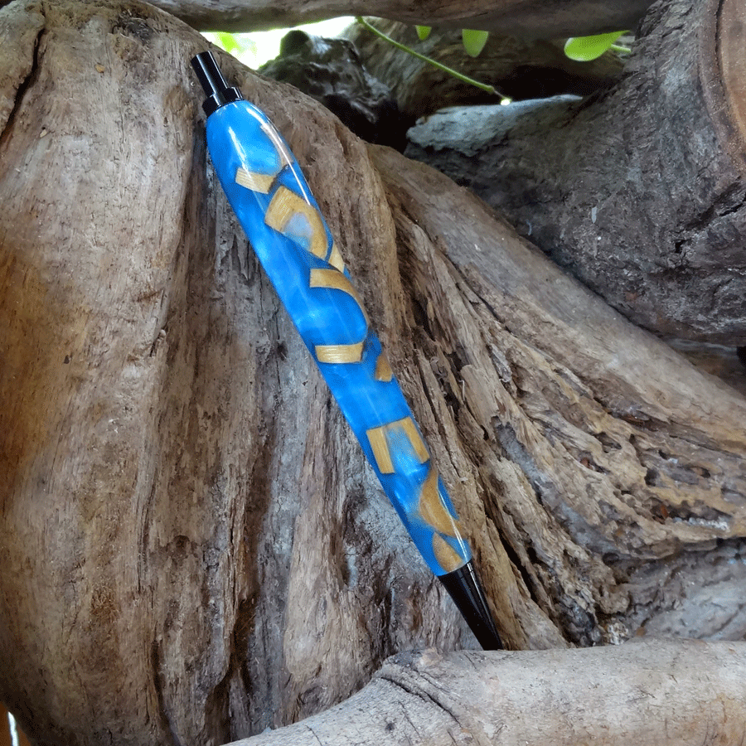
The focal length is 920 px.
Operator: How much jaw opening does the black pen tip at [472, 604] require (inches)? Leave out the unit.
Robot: 0.3
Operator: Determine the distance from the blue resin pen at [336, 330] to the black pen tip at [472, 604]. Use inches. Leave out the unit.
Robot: 2.8
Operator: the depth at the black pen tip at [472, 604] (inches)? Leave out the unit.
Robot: 8.3
